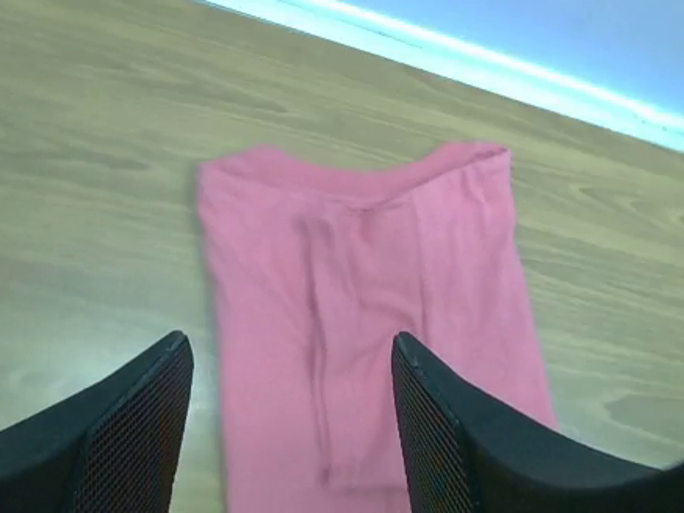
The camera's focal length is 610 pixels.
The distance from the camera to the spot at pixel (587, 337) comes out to 0.488m.
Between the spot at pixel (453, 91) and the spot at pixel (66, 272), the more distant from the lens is the spot at pixel (453, 91).
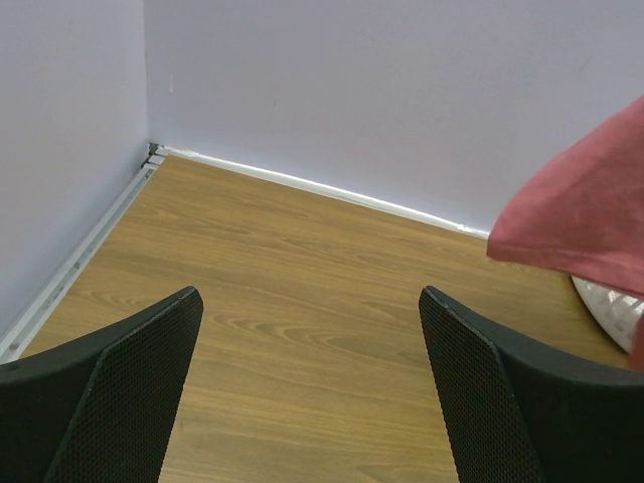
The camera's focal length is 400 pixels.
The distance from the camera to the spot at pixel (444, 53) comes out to 0.587m.
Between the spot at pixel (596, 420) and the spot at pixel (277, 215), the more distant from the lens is the spot at pixel (277, 215).
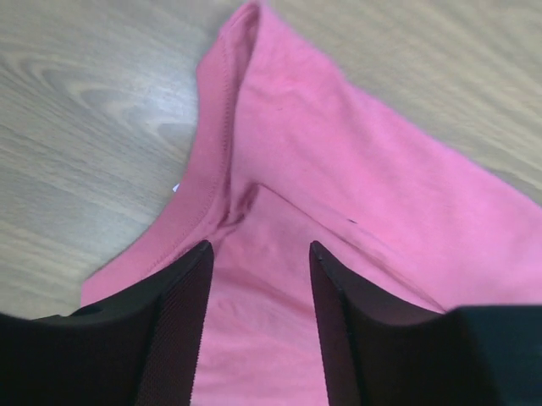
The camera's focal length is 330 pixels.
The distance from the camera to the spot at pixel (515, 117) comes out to 0.234m.
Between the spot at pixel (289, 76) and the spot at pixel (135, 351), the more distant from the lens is the spot at pixel (289, 76).
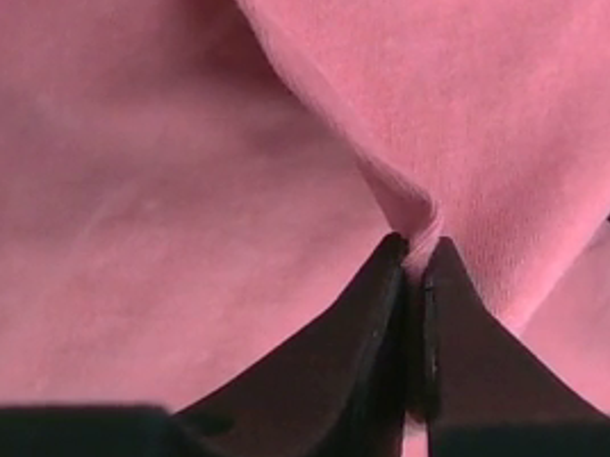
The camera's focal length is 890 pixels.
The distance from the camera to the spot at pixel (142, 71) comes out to 0.196m.
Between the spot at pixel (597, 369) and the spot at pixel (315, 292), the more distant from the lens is the spot at pixel (597, 369).
